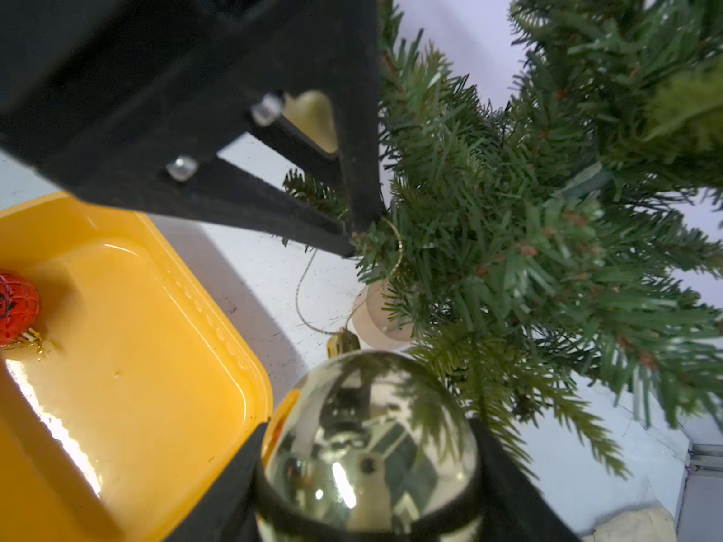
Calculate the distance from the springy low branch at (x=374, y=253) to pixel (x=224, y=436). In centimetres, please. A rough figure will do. Approx. 25cm
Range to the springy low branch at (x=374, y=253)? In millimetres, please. Approx. 108mm
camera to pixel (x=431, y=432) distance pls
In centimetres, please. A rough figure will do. Approx. 7cm
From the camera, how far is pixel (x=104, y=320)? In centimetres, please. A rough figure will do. Approx. 27cm
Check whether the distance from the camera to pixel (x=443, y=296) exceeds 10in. No
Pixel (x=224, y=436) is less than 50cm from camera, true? Yes
